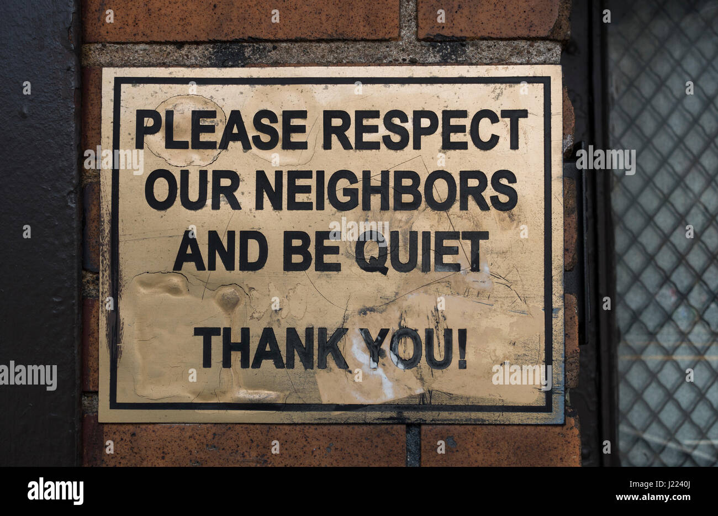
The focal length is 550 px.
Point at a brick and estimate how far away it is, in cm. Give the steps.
Pixel: (251, 445)
Opposite edges: (88, 451), (404, 445)
Size in the image = √((404 - 88)² + (451 - 445)²) = 316 px
Physical size ≈ 17.6 cm
Distance = focal length × physical size / size in the image = 550 × 17.6 / 316 = 30.6 cm
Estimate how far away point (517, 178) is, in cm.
30.9
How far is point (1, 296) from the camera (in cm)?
29.8
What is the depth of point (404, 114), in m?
0.311
